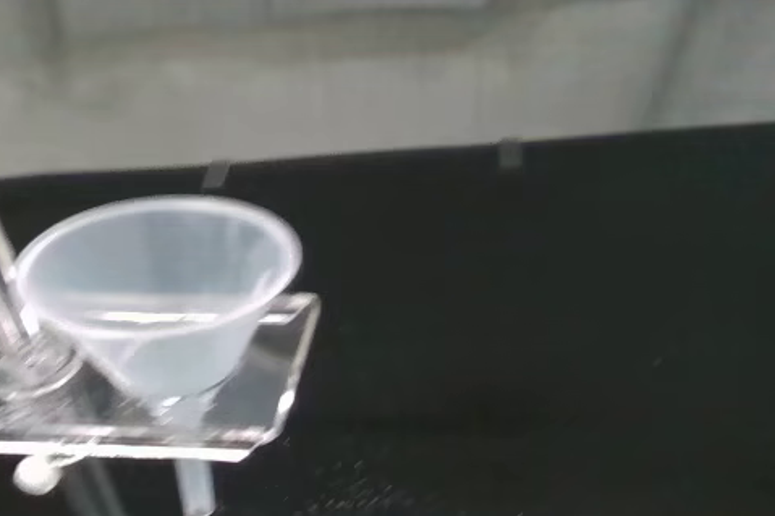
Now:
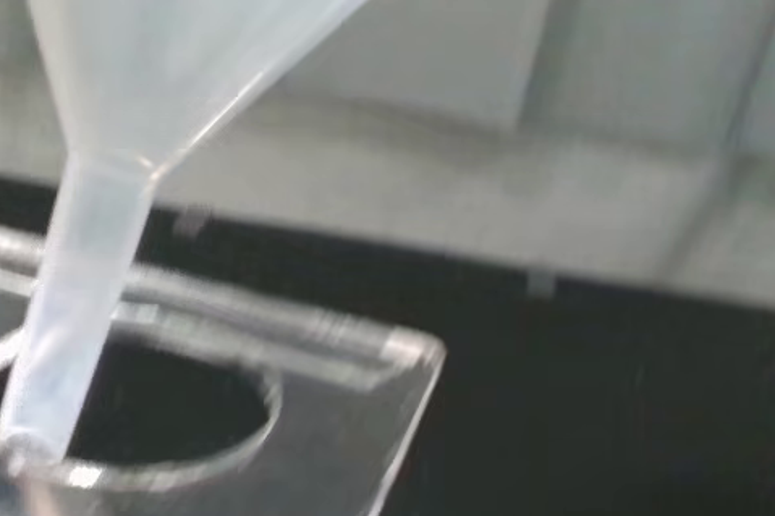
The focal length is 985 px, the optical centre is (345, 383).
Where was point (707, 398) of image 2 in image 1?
[646, 227]
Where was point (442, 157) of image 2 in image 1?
[430, 33]
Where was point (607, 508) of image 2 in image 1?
[557, 342]
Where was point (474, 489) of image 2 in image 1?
[456, 350]
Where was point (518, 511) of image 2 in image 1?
[489, 360]
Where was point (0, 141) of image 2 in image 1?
[55, 120]
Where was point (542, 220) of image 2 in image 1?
[536, 64]
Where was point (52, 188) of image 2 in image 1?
[105, 173]
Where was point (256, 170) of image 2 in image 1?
[272, 88]
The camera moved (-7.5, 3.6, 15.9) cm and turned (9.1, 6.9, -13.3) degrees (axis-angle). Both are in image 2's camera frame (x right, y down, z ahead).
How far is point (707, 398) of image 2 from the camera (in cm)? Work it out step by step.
In image 1: (646, 227)
Lens distortion: small
Without the rotation = (646, 227) rotated by (-9.1, -6.9, 13.3) degrees = (528, 443)
Shift in x = 528 − 707 = -179 px
Pixels from centre = 528 − 345 = 183 px
Depth = (focal length × move right − pixels from centre × move ahead) ÷ shift = (985 × (-7.5) − 183 × 15.9) ÷ (-179) = (-7387.5 − 2909.7) ÷ (-179) = -10297.2 ÷ (-179) = 57.5 cm
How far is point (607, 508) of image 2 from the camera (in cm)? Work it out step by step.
In image 1: (557, 342)
Lens distortion: small
Without the rotation = (557, 342) rotated by (-9.1, -6.9, 13.3) degrees = (423, 533)
Shift in x = 423 − 607 = -184 px
Pixels from centre = 423 − 345 = 78 px
Depth = (focal length × move right − pixels from centre × move ahead) ÷ shift = (985 × (-7.5) − 78 × 15.9) ÷ (-184) = (-7387.5 − 1240.2) ÷ (-184) = -8627.7 ÷ (-184) = 46.9 cm
